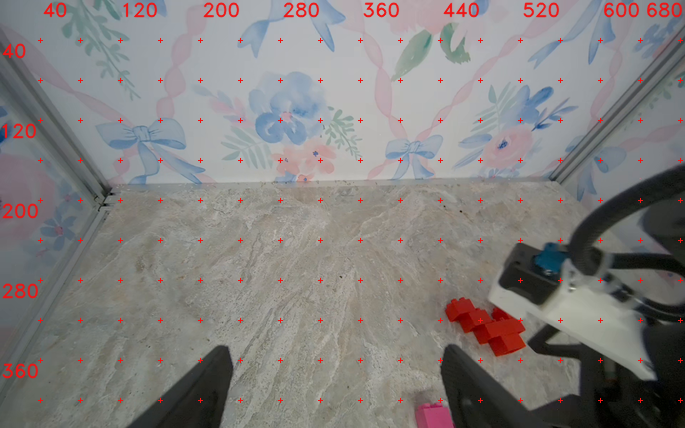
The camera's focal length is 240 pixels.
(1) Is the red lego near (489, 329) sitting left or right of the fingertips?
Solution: Right.
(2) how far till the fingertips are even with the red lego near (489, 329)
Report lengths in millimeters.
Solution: 186 millimeters.
